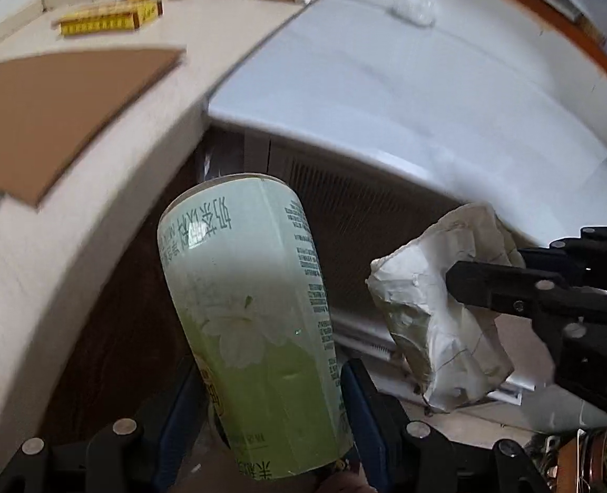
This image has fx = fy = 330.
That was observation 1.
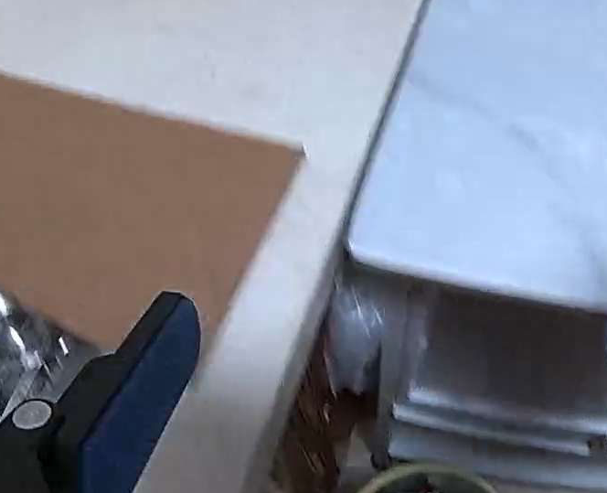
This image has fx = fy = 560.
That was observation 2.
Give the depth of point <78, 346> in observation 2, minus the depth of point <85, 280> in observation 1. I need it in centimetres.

18.4 centimeters

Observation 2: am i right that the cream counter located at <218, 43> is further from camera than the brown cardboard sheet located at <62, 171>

Yes

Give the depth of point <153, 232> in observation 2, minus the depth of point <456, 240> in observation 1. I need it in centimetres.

22.7 centimeters

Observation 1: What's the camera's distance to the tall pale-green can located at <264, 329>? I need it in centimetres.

Approximately 8.5 centimeters

